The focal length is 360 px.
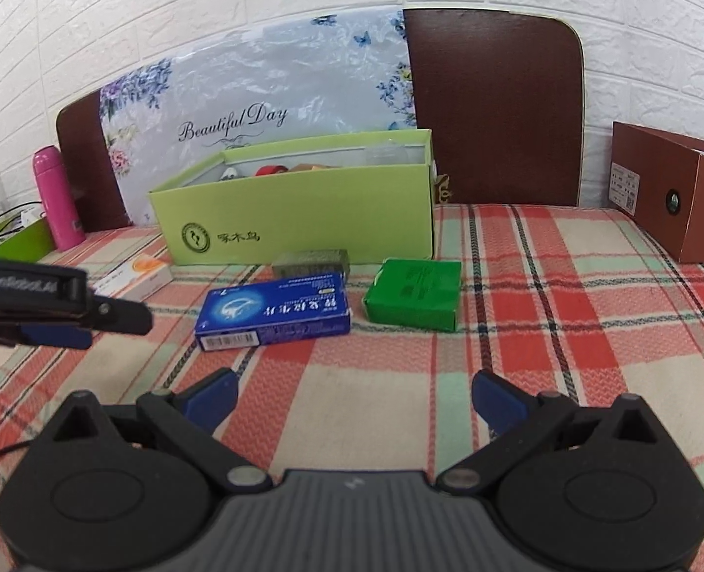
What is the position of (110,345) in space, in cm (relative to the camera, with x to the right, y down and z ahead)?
(-20.8, 5.2, 26.2)

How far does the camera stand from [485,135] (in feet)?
1.25

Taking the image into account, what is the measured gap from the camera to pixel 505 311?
0.809 feet

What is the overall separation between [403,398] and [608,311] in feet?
0.56

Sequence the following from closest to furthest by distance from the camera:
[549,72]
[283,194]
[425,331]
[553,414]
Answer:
[553,414], [425,331], [283,194], [549,72]

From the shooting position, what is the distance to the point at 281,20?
0.37 metres

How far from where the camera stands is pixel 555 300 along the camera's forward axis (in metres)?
0.25

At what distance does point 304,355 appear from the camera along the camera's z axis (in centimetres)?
23.4

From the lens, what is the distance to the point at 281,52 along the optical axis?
37.1 centimetres

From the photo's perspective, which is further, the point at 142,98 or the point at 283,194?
the point at 142,98

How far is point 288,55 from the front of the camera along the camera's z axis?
1.220 feet

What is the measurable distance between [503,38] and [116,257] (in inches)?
21.80

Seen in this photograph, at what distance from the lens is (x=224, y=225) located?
326 mm

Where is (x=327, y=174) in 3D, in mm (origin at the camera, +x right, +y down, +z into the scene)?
(-20, -87, 279)

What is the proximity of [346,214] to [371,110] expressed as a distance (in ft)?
0.59

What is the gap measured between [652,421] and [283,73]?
1.514 ft

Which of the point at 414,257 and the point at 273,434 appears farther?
the point at 414,257

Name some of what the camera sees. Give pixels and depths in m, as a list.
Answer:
- blue carton (274, 313): 0.246 m
- plaid cloth (550, 357): 0.203 m
- lime-green box (304, 219): 0.306 m
